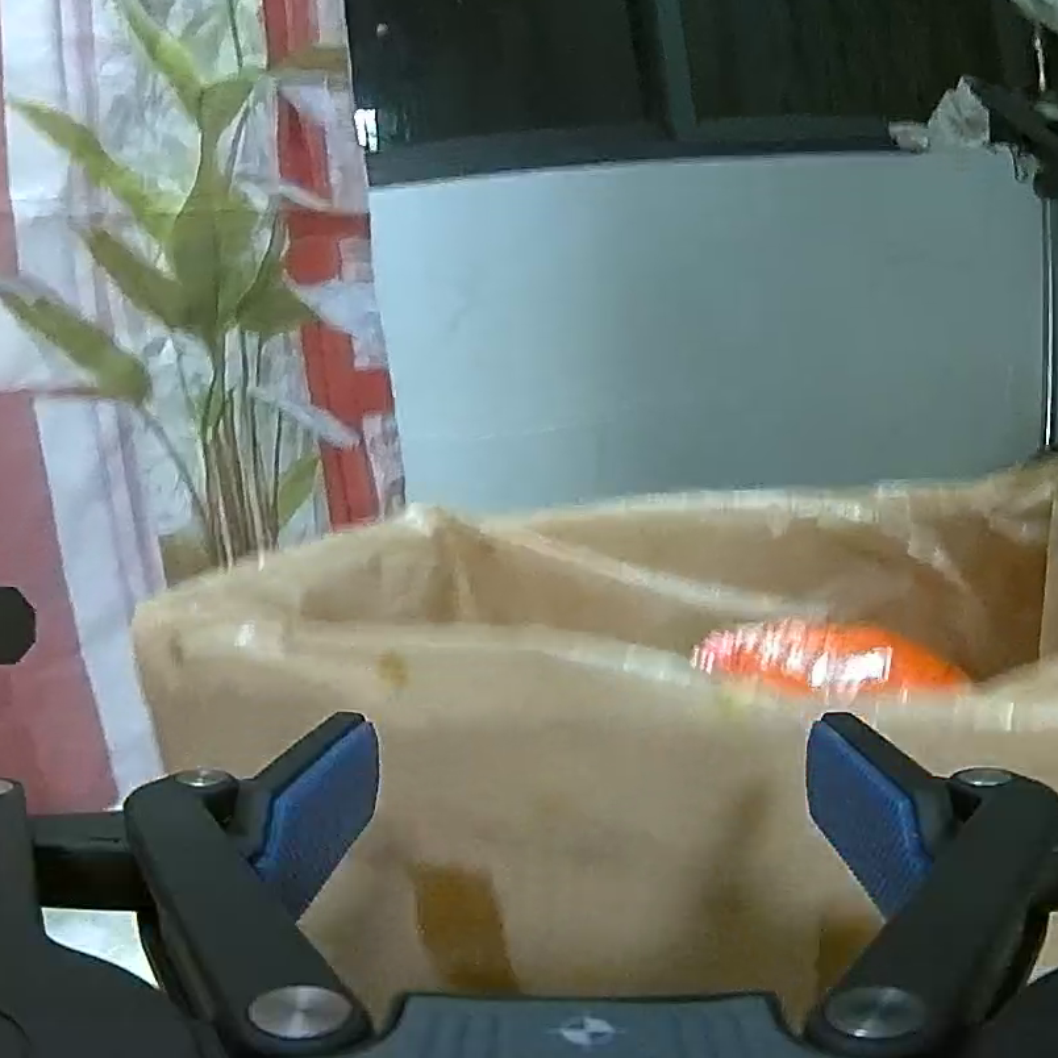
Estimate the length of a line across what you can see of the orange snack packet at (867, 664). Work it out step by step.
Actual size ≈ 9.3 cm
Opposite edges: (695, 647), (963, 674)
Apparent size = √((963 - 695)² + (674 - 647)²) = 269 px
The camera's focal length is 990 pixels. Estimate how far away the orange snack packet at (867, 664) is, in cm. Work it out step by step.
Depth = focal length × actual size / apparent size = 990 × 9.3 / 269 = 34.2 cm
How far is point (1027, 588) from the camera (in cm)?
35.1
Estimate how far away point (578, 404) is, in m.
1.308
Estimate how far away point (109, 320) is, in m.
0.680
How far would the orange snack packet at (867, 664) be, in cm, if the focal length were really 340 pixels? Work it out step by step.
Depth = focal length × actual size / apparent size = 340 × 9.3 / 269 = 11.8 cm
